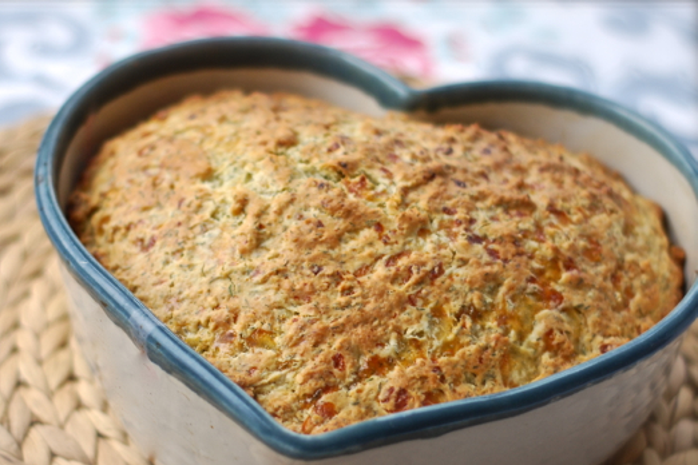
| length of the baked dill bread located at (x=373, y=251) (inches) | 7.9 |
